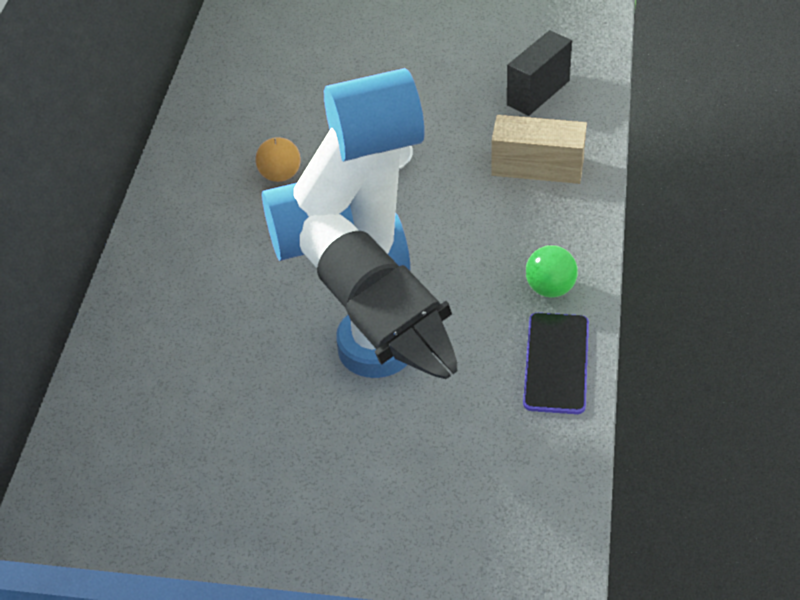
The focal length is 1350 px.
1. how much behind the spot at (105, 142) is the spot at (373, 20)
around 0.29 m
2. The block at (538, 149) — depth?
around 1.87 m
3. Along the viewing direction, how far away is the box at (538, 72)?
around 1.96 m
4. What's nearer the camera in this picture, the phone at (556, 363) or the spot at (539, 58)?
the phone at (556, 363)
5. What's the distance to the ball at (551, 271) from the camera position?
around 1.71 m
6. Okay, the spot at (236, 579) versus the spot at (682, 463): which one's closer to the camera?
the spot at (236, 579)
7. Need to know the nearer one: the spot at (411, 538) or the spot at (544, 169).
the spot at (411, 538)
